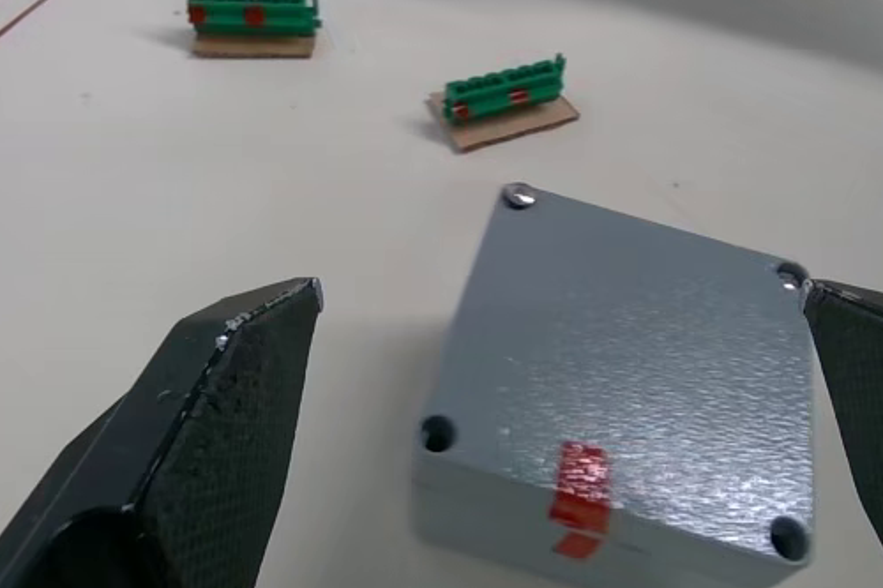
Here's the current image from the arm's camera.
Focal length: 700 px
Distance of the lid from the lens?
14.3 cm

For the lid, is its width over 5 cm? (yes/no)
Yes

Can you tell how far the grey box is from the camera?
12.5 cm

